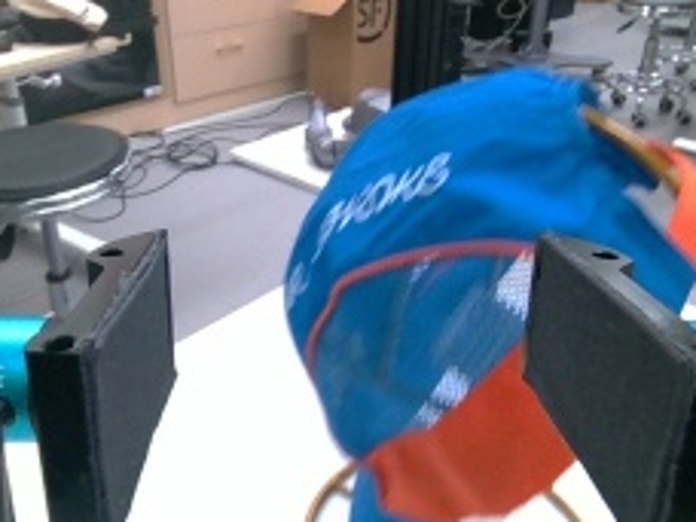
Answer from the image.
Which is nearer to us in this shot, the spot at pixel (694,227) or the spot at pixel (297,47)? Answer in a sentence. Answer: Between the spot at pixel (297,47) and the spot at pixel (694,227), the nearer to the camera turns out to be the spot at pixel (694,227).
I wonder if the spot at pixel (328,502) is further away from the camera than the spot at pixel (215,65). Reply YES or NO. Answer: NO.
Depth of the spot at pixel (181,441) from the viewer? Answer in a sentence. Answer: The camera sees the spot at pixel (181,441) at a depth of 0.42 metres.
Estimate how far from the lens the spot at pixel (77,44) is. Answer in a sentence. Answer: Measured from the camera, the spot at pixel (77,44) is 1.40 metres away.
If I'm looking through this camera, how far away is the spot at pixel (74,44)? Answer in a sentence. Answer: From where the picture was taken, the spot at pixel (74,44) is about 1.40 metres away.
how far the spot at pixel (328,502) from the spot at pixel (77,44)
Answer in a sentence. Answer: Taking depth into account, the spot at pixel (328,502) and the spot at pixel (77,44) are 1.32 metres apart.
